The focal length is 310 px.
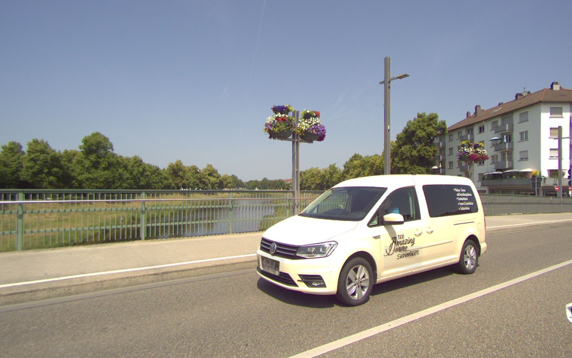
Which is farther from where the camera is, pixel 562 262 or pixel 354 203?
pixel 562 262

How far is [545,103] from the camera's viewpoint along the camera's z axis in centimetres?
4443

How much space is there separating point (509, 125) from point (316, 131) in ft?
172

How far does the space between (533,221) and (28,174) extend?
98.2 m

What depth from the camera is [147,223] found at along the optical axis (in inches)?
317

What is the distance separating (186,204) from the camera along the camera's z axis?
8648 millimetres

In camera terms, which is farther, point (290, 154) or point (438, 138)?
point (438, 138)

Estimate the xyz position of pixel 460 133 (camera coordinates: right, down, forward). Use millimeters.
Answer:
(35133, -8897, 62128)

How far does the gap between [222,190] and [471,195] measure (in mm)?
6441

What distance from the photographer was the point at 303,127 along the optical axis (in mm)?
10679

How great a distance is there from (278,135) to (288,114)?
84 cm

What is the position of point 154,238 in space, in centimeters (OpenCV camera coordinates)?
(-351, 152, 811)

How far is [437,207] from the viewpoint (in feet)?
17.3

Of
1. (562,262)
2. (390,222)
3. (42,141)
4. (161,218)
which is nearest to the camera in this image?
(390,222)

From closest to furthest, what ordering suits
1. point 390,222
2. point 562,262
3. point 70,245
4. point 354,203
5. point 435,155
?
point 390,222, point 354,203, point 562,262, point 70,245, point 435,155

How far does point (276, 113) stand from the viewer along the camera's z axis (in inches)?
400

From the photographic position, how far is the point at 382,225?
14.7ft

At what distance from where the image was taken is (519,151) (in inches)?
1873

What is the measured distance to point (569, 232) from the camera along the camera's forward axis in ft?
38.2

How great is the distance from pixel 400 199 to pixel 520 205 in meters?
22.4

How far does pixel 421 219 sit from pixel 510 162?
55560 mm

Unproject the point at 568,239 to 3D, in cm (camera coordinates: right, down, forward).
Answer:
(889, 183, 969)

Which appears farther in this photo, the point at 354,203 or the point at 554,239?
the point at 554,239
